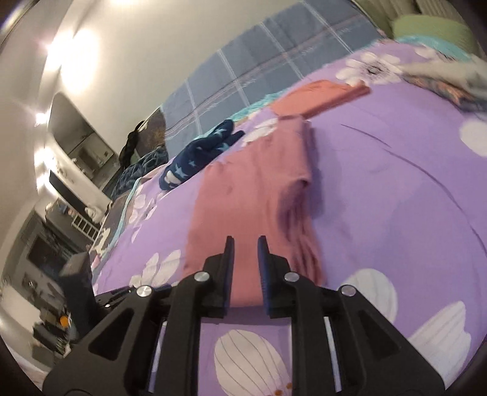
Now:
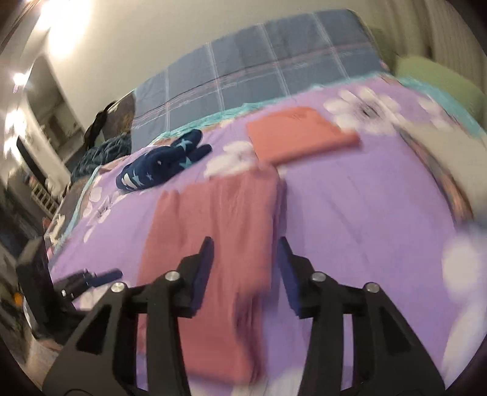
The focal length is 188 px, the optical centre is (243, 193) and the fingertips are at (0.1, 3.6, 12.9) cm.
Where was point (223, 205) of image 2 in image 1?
[262, 155]
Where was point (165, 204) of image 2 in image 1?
[210, 172]
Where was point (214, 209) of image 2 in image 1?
[255, 160]
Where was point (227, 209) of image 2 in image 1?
[266, 156]
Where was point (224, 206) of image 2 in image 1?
[263, 155]
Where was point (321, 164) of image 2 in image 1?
[338, 109]
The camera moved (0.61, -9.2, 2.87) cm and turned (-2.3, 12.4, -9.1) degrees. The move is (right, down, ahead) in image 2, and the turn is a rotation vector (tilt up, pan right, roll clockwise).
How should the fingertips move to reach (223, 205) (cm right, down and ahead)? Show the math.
Same point in image 1: (262, 155)
Lens distortion: small
Without the rotation = (262, 155) rotated by (2.3, -12.4, 9.1) degrees = (228, 147)
Shift in y = 147 - 205 = -58 px
Pixels from centre = 147 - 193 = -46 px
Depth = (focal length * move down - pixels from centre * move ahead) / shift = (188 * (-9.2) - (-46) * 2.87) / (-58) = (-1729.6 - (-132.02)) / (-58) = -1597.58 / (-58) = 27.5 cm
Right of the camera ≈ -3.1 cm
Down from the camera ≈ 1.7 cm
From the fingertips = (right, down, depth) - fingertips = (-3.1, 1.7, 27.5) - (0.1, 3.6, 12.9) = (-3.2, -1.9, 14.6) cm
Between the fingers? no
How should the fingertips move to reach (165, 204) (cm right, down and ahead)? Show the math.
Same point in image 1: (210, 172)
Lens distortion: small
Without the rotation = (210, 172) rotated by (2.3, -12.4, 9.1) degrees = (170, 154)
Shift in y = 154 - 204 = -50 px
Pixels from centre = 154 - 193 = -39 px
Depth = (focal length * move down - pixels from centre * move ahead) / shift = (188 * (-9.2) - (-39) * 2.87) / (-50) = (-1729.6 - (-111.93)) / (-50) = -1617.67 / (-50) = 32.4 cm
Right of the camera ≈ -14.5 cm
Down from the camera ≈ 2.1 cm
From the fingertips = (right, down, depth) - fingertips = (-14.5, 2.1, 32.4) - (0.1, 3.6, 12.9) = (-14.6, -1.5, 19.5) cm
Between the fingers? no
